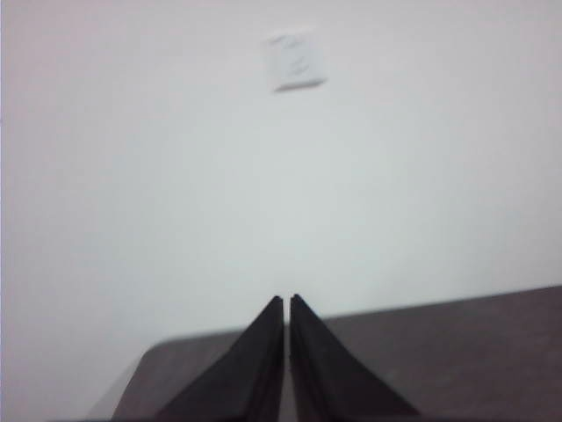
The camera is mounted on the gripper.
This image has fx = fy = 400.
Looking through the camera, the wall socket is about 721 millimetres away.
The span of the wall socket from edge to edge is 102 millimetres.
